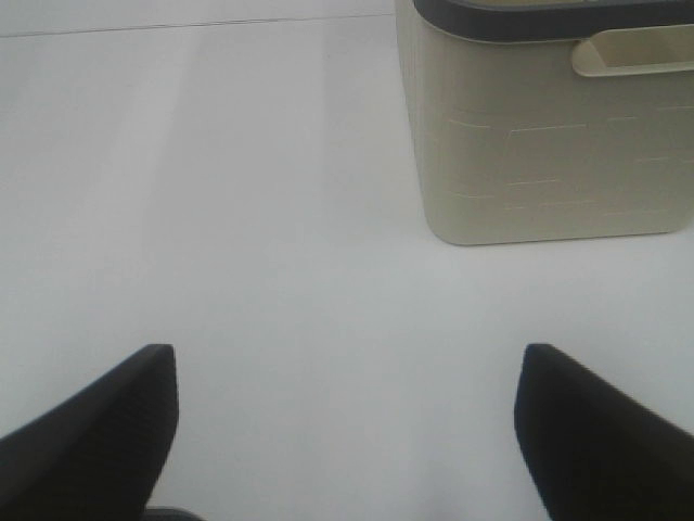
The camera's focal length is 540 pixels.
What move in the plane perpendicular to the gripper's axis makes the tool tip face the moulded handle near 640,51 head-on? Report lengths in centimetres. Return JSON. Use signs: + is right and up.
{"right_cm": 16.7, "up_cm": 6.2}

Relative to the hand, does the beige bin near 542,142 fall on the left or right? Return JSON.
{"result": "right"}

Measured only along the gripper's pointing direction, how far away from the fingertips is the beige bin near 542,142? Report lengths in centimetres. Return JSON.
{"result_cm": 23.2}

